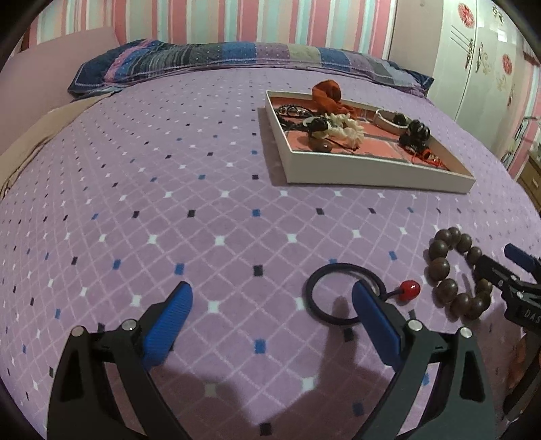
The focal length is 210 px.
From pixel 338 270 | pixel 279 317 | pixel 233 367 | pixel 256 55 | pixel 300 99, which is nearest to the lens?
pixel 233 367

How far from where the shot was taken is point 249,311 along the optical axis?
11.4 cm

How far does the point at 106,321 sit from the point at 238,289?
9.5 cm

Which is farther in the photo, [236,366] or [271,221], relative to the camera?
[271,221]

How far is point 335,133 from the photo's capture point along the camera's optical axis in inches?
9.50

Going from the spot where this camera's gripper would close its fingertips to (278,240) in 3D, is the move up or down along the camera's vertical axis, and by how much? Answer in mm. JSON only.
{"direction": "up", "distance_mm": 22}

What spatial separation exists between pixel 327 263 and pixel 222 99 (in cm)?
40.9

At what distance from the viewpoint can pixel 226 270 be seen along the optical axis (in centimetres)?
13.1

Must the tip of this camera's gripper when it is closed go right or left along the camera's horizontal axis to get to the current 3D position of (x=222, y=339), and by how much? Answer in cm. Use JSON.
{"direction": "left", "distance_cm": 2.7}

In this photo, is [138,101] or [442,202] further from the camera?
[138,101]

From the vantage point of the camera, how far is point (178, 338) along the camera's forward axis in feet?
0.317

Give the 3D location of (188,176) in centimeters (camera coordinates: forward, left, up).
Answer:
(19.5, 8.3, 4.5)

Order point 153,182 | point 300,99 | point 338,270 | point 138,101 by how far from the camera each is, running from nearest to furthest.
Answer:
point 338,270 < point 153,182 < point 300,99 < point 138,101

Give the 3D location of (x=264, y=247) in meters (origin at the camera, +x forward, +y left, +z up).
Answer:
(0.146, 0.005, -0.018)

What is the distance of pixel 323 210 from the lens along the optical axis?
0.570 feet

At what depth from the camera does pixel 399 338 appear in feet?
0.197

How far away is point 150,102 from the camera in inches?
16.20

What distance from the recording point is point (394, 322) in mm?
69

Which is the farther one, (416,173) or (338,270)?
(416,173)

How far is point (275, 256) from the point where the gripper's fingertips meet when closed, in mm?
16

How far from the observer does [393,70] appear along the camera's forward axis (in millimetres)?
906

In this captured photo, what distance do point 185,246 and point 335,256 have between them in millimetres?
108

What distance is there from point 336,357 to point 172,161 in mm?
240

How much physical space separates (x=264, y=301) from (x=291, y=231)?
5.9cm

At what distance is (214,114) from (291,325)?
1.113 feet

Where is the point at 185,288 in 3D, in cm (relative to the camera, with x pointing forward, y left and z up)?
(10.3, 4.7, -3.6)

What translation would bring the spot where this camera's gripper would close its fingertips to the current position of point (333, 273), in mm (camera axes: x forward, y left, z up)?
(3, -43, 0)
